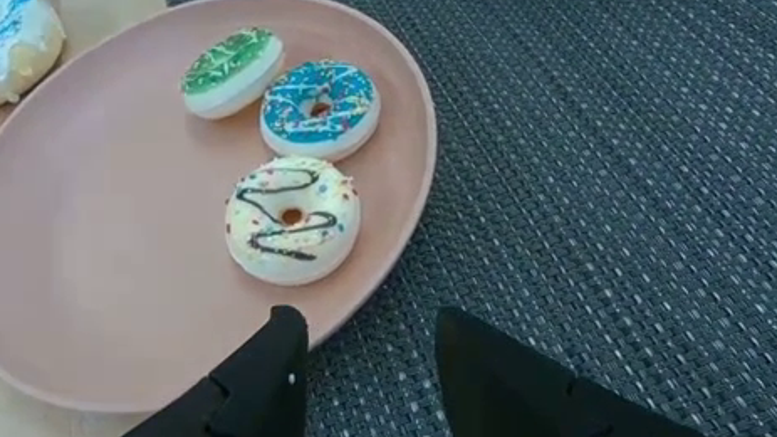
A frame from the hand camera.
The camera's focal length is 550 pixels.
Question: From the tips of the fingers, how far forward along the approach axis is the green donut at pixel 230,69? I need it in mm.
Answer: 136 mm

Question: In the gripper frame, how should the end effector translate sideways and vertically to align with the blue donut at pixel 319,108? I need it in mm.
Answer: left: 12 mm; up: 26 mm

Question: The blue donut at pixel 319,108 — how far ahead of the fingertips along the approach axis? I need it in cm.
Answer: 12.6 cm

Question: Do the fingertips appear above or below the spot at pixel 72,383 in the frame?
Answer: above

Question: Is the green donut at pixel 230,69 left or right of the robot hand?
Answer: left

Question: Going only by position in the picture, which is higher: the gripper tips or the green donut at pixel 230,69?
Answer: the green donut at pixel 230,69

